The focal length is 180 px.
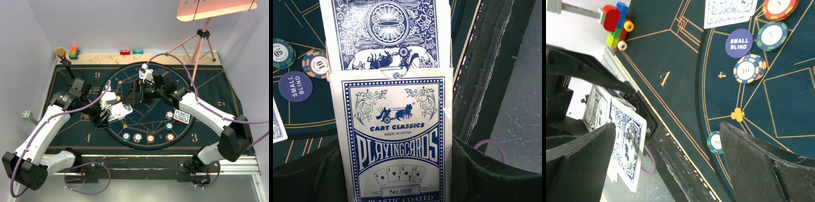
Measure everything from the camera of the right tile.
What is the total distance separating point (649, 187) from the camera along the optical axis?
51.2 cm

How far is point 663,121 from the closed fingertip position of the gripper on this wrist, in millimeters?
319

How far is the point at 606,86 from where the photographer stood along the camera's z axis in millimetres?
211

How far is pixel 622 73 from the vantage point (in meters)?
0.593

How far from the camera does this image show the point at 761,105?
0.295 m

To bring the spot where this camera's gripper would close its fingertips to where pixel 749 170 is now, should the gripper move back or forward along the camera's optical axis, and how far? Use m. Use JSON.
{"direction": "back", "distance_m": 0.050}

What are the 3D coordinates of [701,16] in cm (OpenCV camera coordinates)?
(4.0, -16.8, 36.7)

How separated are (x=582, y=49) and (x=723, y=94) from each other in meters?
0.529

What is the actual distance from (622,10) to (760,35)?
15.25 inches

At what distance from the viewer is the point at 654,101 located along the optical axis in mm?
484

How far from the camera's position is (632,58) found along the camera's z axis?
55.1cm

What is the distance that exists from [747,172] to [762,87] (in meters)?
0.222

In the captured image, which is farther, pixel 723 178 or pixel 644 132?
pixel 723 178

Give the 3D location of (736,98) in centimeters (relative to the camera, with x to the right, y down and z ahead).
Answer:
(9.6, -0.4, 32.3)

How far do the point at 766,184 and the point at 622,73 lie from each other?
57.8 cm

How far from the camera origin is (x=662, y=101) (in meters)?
0.464

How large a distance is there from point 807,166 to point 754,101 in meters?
0.249

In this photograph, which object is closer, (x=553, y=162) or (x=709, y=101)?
(x=553, y=162)

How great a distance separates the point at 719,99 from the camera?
0.347 metres

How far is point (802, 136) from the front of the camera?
0.259 m

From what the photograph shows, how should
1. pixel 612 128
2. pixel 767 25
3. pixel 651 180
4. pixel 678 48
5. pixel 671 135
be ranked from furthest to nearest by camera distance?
pixel 651 180, pixel 671 135, pixel 678 48, pixel 767 25, pixel 612 128

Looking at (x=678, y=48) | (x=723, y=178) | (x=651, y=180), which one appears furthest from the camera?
(x=651, y=180)

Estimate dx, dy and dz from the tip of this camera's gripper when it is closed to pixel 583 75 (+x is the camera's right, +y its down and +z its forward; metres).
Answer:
(-0.091, -0.056, 0.041)

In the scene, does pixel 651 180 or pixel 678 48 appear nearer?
pixel 678 48

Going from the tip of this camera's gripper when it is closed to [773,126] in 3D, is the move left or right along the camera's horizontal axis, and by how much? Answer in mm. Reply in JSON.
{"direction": "right", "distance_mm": 152}

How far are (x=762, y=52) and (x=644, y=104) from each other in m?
0.332

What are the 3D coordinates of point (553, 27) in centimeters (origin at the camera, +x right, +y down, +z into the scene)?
(-37.7, -21.8, 51.3)
